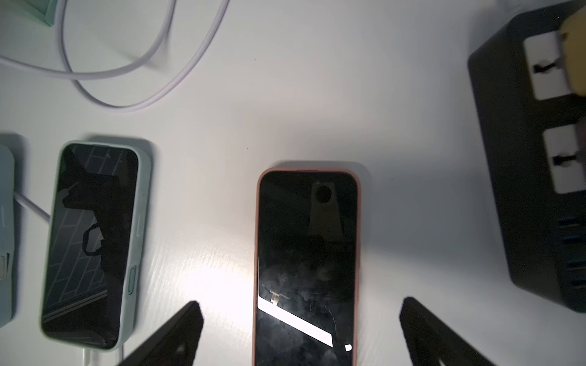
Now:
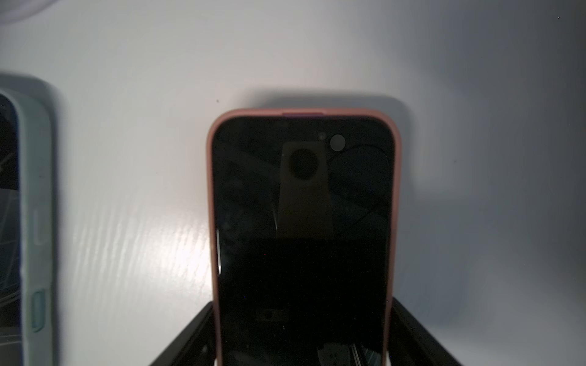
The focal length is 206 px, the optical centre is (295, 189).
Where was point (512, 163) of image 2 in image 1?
[423, 180]
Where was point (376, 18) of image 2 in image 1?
[332, 104]
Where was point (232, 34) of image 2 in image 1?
[254, 116]
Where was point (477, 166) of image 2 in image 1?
[401, 183]
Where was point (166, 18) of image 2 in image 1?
[219, 111]
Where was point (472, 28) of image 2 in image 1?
[388, 105]
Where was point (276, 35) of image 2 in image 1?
[277, 116]
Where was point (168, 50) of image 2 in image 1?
[219, 127]
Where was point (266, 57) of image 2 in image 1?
[272, 127]
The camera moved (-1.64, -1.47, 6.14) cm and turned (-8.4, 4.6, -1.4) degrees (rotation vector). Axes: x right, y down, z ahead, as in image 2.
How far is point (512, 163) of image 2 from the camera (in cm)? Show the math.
In image 1: (423, 180)
Lens distortion: small
With the camera's turn undone = (423, 180) rotated by (8.4, -4.6, 1.4) degrees = (403, 153)
Shift in x = 403 - 512 = -109 px
Pixels from centre = 403 - 295 = 108 px
Depth = (focal length * move right - pixels from centre * move ahead) / shift = (206 * (-1.64) - 108 * 6.14) / (-109) = (-337.84 - 663.12) / (-109) = -1000.96 / (-109) = 9.2 cm
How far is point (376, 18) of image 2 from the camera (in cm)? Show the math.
In image 1: (332, 104)
Lens distortion: small, but non-square pixels can throw off triangulation
Depth by eye ≈ 8.8 cm
